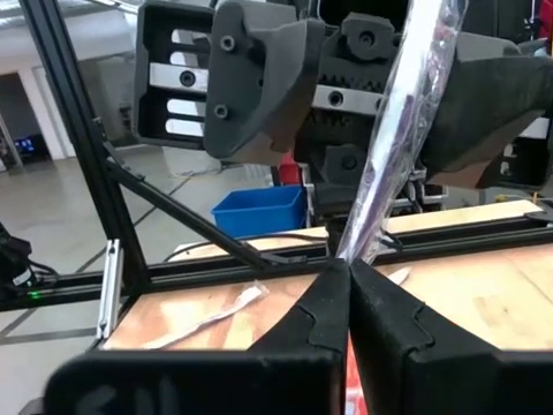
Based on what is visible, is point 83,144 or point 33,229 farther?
point 33,229

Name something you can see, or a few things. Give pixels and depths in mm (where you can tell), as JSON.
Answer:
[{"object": "clear wrapper", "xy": [399, 127]}, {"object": "wrapped toothbrush", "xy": [360, 239], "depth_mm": 108}]

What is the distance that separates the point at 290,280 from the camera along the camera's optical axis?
601mm

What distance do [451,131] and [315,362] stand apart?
109 millimetres

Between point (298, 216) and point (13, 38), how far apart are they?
4673 mm

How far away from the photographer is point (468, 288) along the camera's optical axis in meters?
0.491

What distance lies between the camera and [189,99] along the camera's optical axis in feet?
0.531

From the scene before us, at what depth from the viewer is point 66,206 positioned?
14.913ft

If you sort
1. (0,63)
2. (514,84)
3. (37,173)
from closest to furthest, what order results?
(514,84) < (0,63) < (37,173)

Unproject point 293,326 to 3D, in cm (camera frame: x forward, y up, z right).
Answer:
(6.4, -2.1, 0.3)

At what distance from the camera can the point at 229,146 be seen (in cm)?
14.2

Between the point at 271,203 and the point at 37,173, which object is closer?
the point at 271,203

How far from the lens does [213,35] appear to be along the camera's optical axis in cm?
13.7

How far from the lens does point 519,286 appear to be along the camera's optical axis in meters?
0.471

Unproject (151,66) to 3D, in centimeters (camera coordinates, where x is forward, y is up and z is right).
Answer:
(15.0, 5.6, -4.9)

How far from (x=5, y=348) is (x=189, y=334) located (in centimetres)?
214.3

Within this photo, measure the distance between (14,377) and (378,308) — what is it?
2301 mm

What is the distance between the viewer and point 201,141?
6.48 inches
